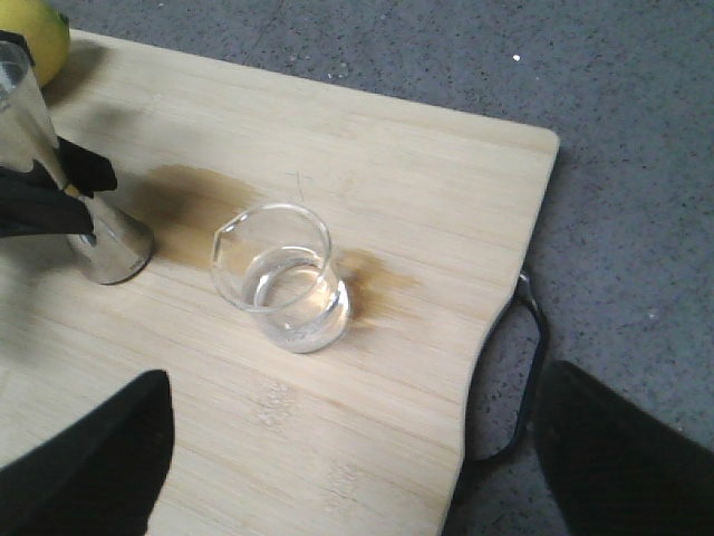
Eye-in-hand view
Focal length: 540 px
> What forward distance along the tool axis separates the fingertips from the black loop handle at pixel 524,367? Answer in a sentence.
The approach depth from the fingertips to the black loop handle at pixel 524,367 is about 12.2 cm.
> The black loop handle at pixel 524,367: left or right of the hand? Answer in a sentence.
The lateral correction needed for the black loop handle at pixel 524,367 is to the right.
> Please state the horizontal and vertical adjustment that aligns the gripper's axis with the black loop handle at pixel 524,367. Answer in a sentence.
To center the black loop handle at pixel 524,367 on the tool axis, the gripper moves 7.8 cm to the right and 6.8 cm down.
